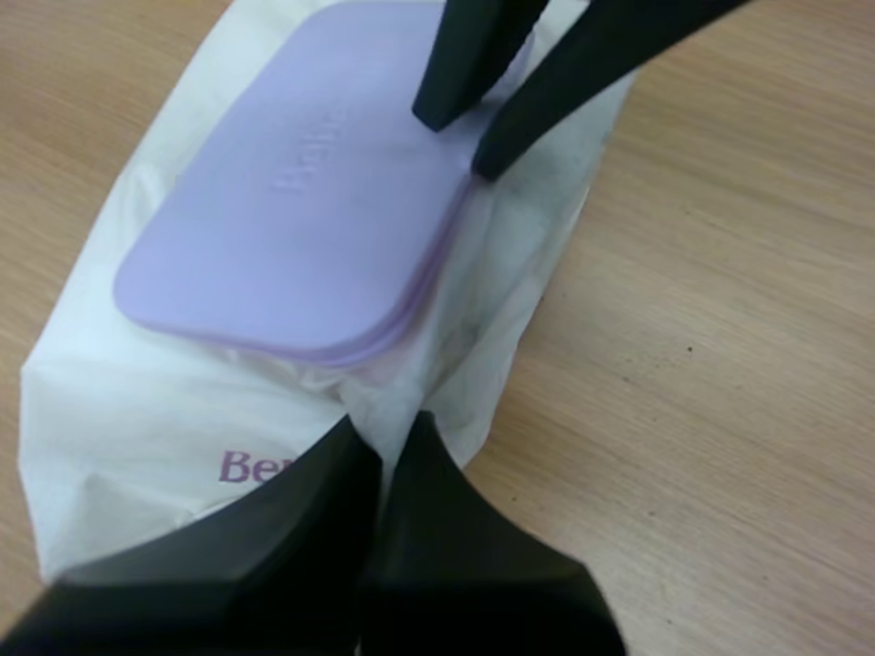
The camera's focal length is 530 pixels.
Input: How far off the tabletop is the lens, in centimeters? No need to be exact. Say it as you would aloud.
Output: seventeen centimetres
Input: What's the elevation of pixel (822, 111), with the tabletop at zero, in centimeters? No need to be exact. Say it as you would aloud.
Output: zero centimetres
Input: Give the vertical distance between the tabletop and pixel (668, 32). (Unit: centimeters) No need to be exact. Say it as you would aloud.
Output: twelve centimetres
